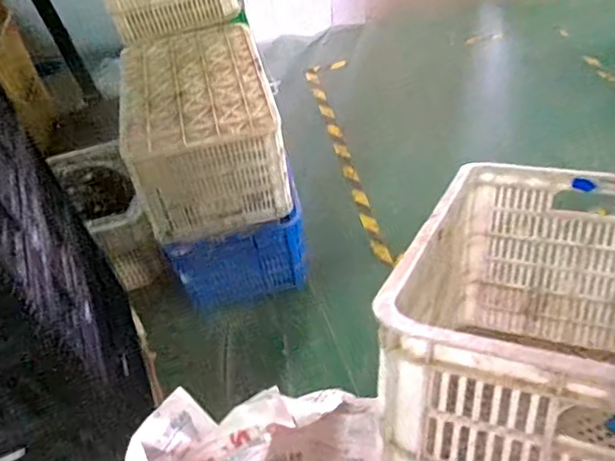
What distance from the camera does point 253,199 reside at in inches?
59.89

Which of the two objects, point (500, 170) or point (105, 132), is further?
point (105, 132)

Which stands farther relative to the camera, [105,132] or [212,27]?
[105,132]

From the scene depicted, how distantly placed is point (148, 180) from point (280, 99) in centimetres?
146.0

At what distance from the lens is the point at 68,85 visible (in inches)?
84.47

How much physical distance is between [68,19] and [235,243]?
114.3 cm

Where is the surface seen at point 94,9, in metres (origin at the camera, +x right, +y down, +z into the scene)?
(-0.794, -0.821, 1.953)

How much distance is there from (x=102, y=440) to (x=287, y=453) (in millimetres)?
563

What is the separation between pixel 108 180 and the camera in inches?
73.13

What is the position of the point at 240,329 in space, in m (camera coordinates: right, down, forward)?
(-0.217, 0.319, 1.691)

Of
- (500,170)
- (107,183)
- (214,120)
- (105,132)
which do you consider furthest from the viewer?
(105,132)

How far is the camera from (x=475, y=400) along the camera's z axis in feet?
1.319

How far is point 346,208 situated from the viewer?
9.297 ft

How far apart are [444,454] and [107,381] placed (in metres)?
0.826

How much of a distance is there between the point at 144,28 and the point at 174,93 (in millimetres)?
345

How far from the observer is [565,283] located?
0.920 metres

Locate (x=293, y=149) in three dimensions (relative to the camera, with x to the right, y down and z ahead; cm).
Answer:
(-7.3, -43.2, 281.1)

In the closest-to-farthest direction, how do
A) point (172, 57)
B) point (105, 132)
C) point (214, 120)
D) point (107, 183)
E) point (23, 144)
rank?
1. point (23, 144)
2. point (214, 120)
3. point (172, 57)
4. point (107, 183)
5. point (105, 132)

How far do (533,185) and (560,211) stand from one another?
0.213ft

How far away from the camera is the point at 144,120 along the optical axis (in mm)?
1420

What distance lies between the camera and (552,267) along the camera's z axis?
0.921 metres

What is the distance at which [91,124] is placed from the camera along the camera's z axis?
7.347ft

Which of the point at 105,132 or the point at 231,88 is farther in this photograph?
the point at 105,132
